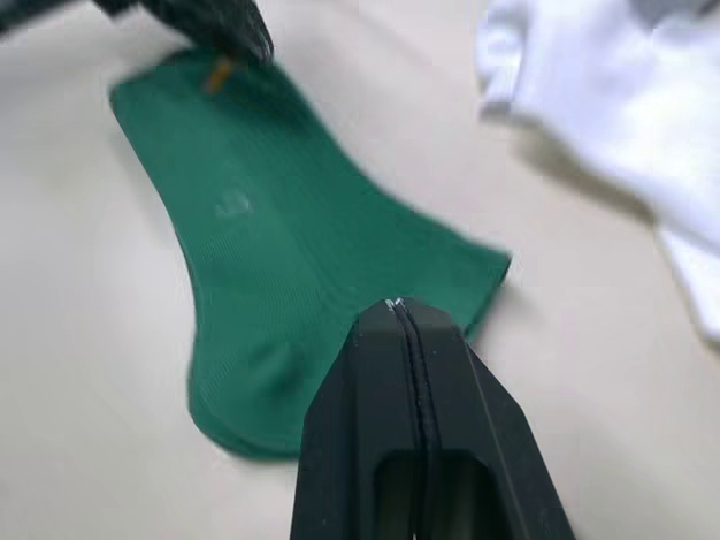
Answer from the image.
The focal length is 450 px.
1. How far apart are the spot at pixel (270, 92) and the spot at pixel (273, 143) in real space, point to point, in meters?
0.035
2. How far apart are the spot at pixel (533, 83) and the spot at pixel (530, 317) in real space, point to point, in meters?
0.085
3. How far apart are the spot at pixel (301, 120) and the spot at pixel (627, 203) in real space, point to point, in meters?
0.139
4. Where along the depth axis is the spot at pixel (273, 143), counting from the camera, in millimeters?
194
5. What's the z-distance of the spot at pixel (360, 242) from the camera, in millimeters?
164
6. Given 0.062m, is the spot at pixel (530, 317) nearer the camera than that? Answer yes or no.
No.
